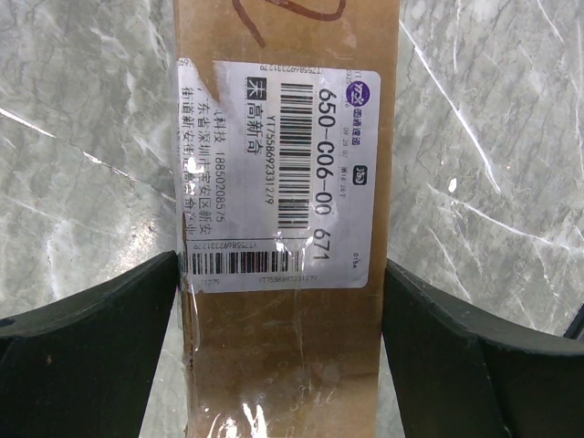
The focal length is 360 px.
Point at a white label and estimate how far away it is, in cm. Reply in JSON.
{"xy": [278, 157], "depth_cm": 11.5}
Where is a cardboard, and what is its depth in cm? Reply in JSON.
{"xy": [283, 362], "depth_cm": 12.6}
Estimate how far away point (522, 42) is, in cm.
20.3
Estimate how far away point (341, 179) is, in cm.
12.1
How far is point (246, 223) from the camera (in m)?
0.116
